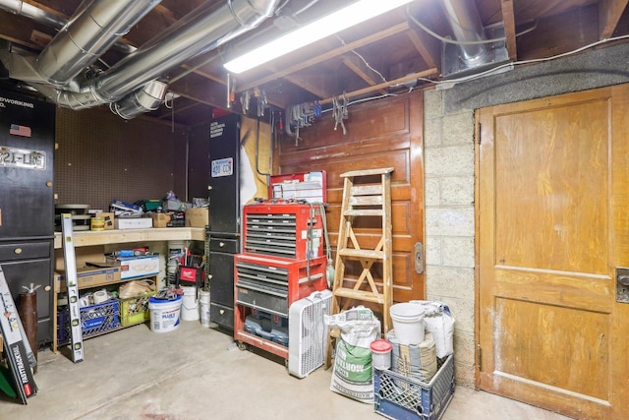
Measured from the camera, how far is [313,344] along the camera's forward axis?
254 centimetres

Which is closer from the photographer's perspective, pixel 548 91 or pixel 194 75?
pixel 548 91

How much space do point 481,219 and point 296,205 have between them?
1450 millimetres

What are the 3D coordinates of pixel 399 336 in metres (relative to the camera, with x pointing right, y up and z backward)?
(0.57, -0.85, -2.07)

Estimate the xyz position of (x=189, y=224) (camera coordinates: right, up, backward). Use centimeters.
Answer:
(-156, -18, -386)

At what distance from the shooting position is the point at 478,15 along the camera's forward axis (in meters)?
1.85

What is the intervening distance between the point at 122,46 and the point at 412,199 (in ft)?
7.93

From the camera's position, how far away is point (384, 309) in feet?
8.15

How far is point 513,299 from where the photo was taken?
2.17 metres

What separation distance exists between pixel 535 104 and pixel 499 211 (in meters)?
0.75

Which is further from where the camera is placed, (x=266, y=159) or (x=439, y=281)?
(x=266, y=159)

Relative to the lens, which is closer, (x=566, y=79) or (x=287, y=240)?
(x=566, y=79)

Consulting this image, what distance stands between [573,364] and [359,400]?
1402 mm

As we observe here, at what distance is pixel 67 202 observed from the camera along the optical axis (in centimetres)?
348

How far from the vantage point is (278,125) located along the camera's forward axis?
3479mm

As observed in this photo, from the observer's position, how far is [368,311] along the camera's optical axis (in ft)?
8.07

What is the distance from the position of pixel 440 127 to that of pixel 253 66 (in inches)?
58.6

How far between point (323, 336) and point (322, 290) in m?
0.40

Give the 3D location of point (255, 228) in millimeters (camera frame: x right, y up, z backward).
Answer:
(-571, -179, -2971)

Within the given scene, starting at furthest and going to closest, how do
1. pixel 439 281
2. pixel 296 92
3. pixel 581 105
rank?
pixel 296 92, pixel 439 281, pixel 581 105

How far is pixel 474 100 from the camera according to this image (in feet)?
7.56

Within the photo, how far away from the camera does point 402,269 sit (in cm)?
262

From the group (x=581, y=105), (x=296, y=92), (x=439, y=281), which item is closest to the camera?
(x=581, y=105)
